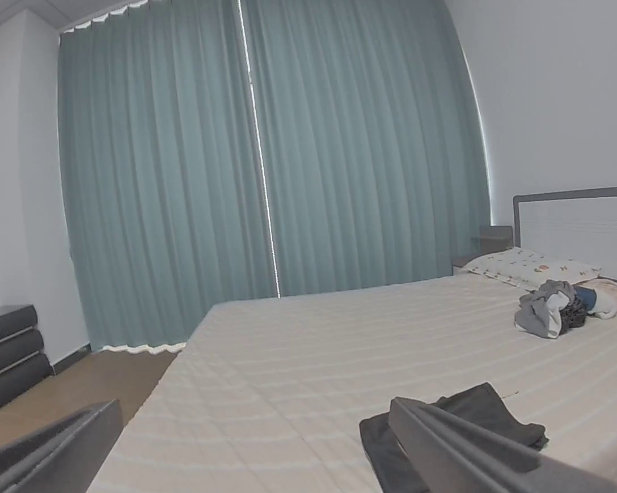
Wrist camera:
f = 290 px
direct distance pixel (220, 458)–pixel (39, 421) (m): 1.4
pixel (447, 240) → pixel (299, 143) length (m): 1.3
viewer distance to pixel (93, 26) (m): 1.8
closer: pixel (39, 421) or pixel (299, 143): pixel (39, 421)
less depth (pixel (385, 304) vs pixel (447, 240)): pixel (385, 304)
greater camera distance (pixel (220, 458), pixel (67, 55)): pixel (67, 55)
